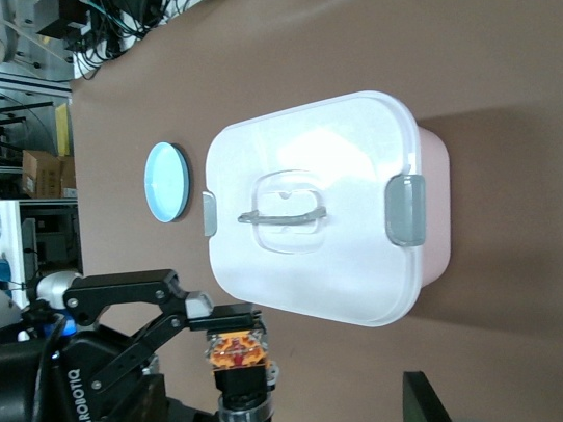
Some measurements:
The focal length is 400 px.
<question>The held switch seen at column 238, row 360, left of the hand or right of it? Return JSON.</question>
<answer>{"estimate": "left"}</answer>
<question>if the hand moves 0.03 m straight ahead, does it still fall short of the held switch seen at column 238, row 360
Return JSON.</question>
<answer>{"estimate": true}</answer>
